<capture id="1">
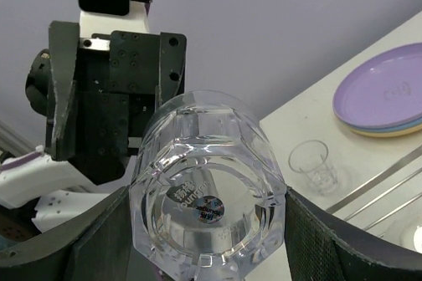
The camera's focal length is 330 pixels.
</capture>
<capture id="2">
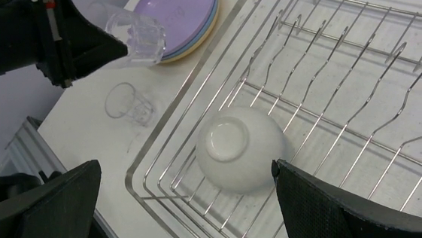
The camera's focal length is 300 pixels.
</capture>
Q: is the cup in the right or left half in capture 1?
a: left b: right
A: b
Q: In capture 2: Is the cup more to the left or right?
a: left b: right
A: a
